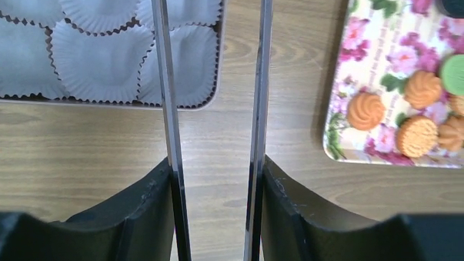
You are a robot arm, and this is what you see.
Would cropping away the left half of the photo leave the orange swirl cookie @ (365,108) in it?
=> Yes
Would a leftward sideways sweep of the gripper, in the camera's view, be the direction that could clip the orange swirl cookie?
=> No
